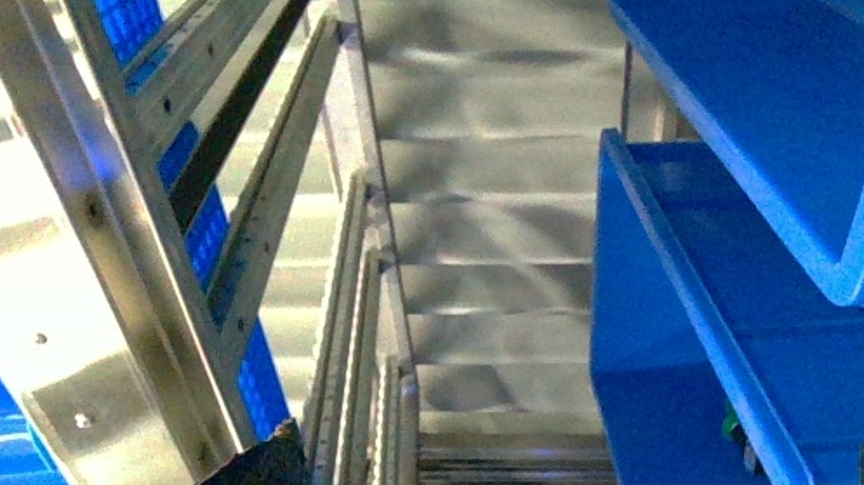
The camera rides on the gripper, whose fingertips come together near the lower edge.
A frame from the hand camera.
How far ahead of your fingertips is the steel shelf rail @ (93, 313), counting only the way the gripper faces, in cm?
21 centimetres more.
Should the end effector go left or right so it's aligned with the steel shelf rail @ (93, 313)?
Hmm, left.
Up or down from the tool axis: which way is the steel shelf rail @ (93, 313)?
It's down in the gripper's frame.
